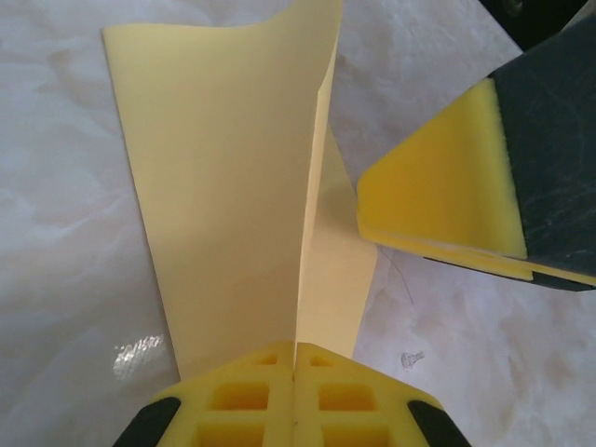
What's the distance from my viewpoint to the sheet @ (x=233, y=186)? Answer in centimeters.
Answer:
I'd say 13.5cm.
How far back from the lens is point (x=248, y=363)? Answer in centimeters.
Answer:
7.7cm from the camera.
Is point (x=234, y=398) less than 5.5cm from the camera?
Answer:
No.
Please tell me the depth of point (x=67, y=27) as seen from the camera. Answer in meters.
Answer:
0.122m from the camera.
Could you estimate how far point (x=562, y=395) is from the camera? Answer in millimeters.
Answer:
Approximately 201mm.
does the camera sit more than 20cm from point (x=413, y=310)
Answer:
No.
